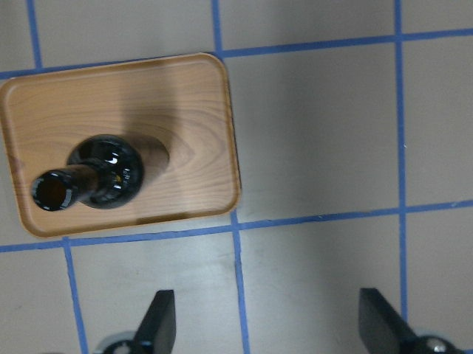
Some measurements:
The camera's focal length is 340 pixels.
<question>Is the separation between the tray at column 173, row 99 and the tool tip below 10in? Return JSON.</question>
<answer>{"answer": false}</answer>
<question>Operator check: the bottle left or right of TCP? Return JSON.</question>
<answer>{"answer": "left"}</answer>
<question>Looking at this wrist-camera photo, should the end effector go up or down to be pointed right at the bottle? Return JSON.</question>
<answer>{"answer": "up"}</answer>
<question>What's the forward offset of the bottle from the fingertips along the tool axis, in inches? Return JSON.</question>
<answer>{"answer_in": 5.1}</answer>
